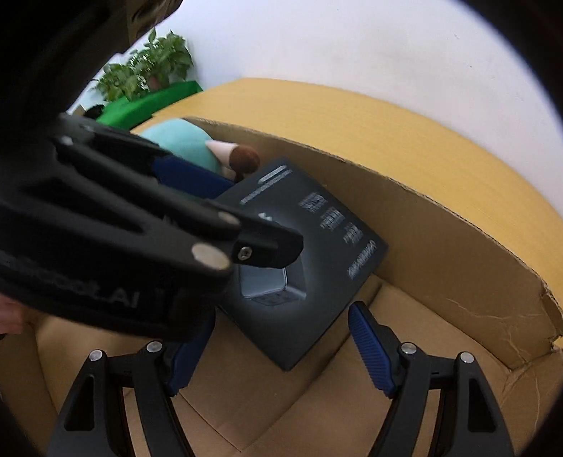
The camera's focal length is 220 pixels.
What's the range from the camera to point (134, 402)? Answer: 10.2 cm
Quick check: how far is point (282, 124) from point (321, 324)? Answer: 36.1 cm
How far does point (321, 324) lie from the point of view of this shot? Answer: 9.9 cm
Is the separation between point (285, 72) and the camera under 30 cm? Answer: No
